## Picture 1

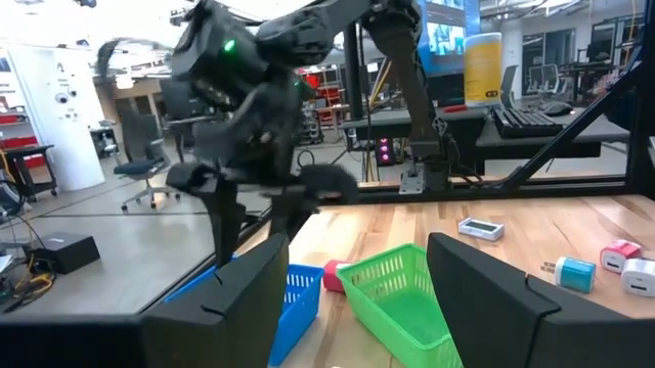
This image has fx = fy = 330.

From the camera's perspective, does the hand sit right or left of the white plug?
Left
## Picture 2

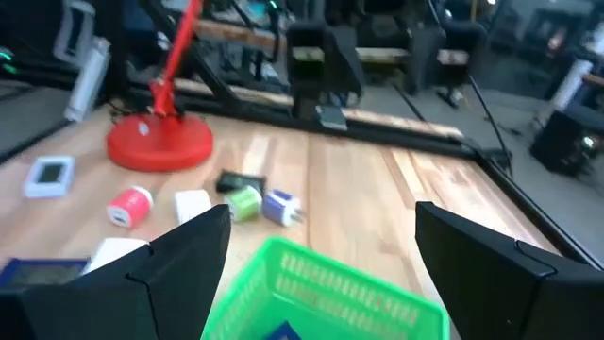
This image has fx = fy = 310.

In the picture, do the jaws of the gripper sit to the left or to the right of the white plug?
Right
